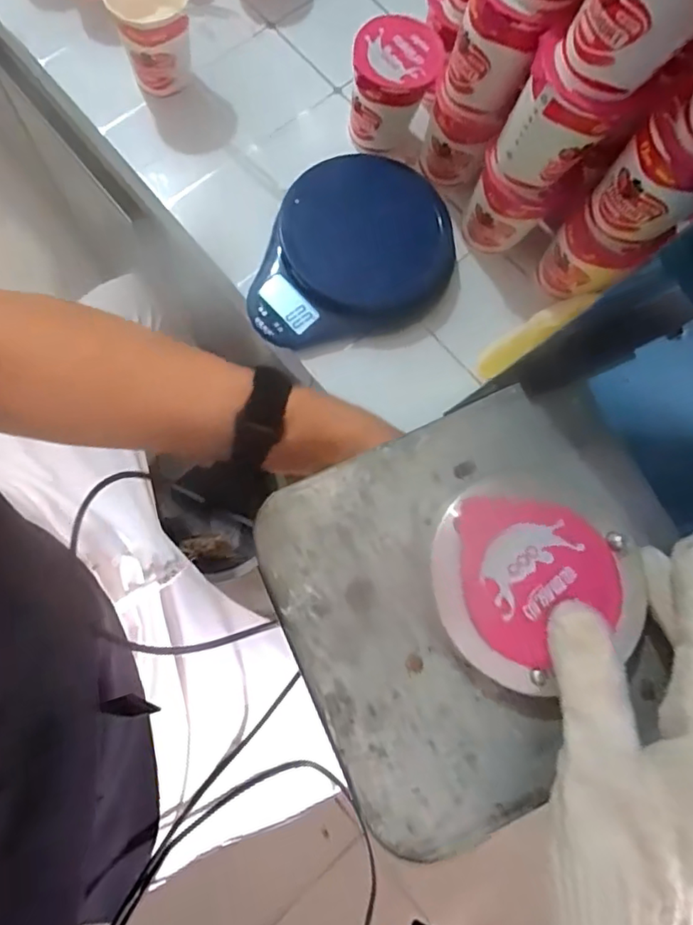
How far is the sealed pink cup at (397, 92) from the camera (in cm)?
46.9
